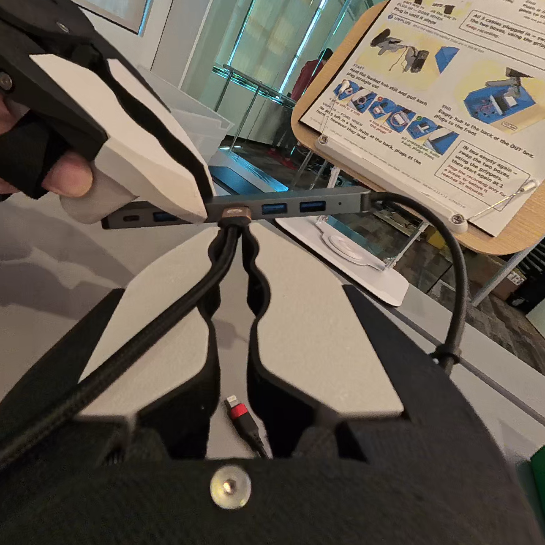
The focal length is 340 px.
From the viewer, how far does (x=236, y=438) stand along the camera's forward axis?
20.2 centimetres

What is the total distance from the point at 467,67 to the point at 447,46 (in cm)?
3.9

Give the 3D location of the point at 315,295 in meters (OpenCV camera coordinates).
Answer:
(0.011, 0.006, 0.096)

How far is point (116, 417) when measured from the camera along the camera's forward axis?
63mm

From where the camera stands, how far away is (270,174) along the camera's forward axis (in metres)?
4.434

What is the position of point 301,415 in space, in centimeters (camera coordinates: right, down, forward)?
(0.5, 2.8, 7.0)

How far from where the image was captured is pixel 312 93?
0.483 m

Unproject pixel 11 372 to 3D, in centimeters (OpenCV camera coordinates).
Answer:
(-13.1, 5.0, 15.9)

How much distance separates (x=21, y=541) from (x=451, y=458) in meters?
0.066

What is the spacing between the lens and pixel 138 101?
16.0 cm

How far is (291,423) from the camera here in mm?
73

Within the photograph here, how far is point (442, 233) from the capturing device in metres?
0.187

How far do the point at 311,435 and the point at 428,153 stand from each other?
45.5cm

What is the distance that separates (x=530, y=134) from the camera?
1.367 ft

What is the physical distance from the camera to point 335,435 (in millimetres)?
66
